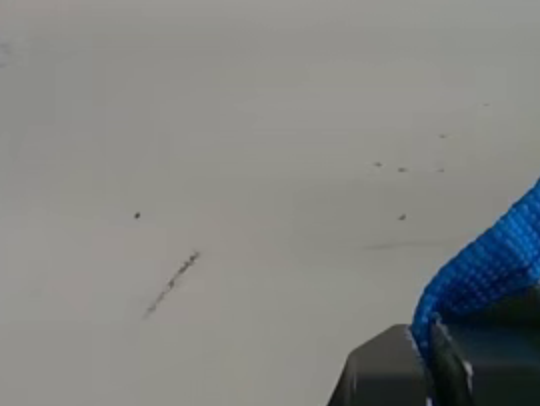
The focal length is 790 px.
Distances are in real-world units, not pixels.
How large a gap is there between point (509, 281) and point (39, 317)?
8.5 centimetres

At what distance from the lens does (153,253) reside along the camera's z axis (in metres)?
0.144

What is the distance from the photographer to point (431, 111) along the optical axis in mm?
146

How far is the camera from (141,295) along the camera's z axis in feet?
0.459

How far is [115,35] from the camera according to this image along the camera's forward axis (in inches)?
6.59

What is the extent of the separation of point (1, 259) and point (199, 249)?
0.116 ft

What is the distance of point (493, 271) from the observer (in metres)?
0.091

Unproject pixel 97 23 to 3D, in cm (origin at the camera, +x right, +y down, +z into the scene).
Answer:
(-3.5, -3.6, 16.9)

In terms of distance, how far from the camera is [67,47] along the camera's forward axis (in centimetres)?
16.7

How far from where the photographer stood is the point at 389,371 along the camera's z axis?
74 millimetres

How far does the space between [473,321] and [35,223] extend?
0.291 feet

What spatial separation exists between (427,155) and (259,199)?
0.104ft

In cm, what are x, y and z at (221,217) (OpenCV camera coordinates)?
(-0.9, 0.3, 14.5)

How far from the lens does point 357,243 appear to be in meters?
0.133

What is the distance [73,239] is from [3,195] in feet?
0.055

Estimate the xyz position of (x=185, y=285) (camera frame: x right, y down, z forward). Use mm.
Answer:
(-15, 15, 140)

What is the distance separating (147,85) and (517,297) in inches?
3.70

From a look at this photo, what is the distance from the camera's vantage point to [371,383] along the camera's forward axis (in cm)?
7.2
